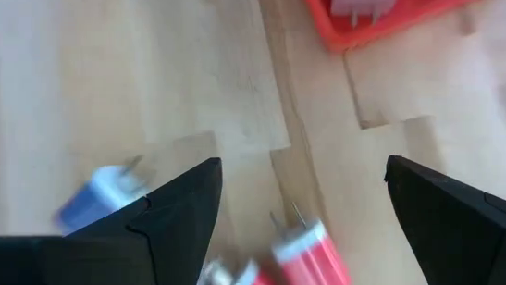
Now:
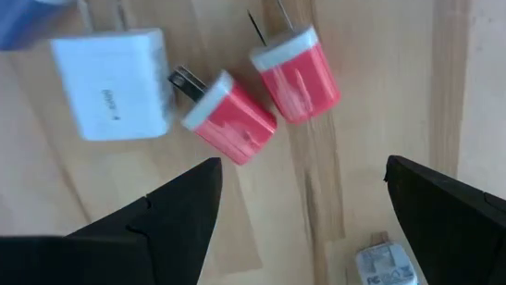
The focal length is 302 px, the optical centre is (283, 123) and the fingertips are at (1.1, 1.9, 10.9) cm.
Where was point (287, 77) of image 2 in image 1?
[304, 267]
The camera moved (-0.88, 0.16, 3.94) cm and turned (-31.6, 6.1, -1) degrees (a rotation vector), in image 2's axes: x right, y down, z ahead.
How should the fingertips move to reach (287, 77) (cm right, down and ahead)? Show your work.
In image 1: (304, 267)
Lens distortion: small
Without the rotation = (304, 267) rotated by (31.6, -6.1, 1) degrees = (270, 91)
Shift in x = 270 - 287 = -17 px
Pixels from centre = 270 - 283 = -13 px
Depth = (focal length × move right - pixels from centre × move ahead) / shift = (302 × (-0.88) - (-13) × 3.94) / (-17) = (-265.76 - (-51.22)) / (-17) = -214.54 / (-17) = 12.6 cm
Right of the camera = (x - centre x) × depth / focal length = (287 - 283) × 12.6 / 302 = 0.2 cm
Down from the camera = (y - centre y) × depth / focal length = (77 - 123) × 12.6 / 302 = -1.9 cm
Offset = (right, down, depth) - fingertips = (0.2, -1.9, 12.6) - (1.1, 1.9, 10.9) = (-0.9, -3.8, 1.7) cm
Between the fingers? no
